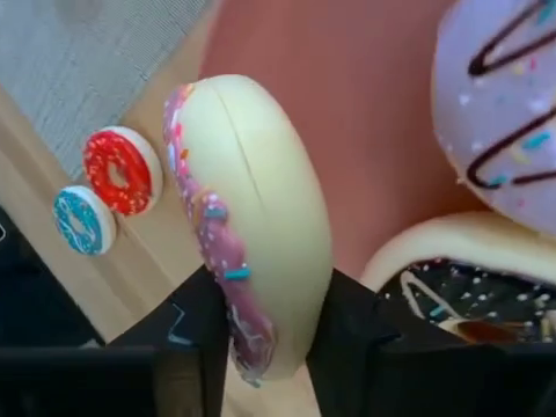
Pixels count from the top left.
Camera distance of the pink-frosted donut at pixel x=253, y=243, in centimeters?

It's 7.4 cm away.

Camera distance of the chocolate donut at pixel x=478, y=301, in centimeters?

It's 10.2 cm away.

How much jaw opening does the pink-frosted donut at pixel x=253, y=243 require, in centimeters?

Approximately 2.8 cm.

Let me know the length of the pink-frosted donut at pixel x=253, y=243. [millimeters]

My estimate is 67 mm.

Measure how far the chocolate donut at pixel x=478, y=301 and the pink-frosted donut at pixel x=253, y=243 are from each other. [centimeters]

It comes to 7.2 cm.

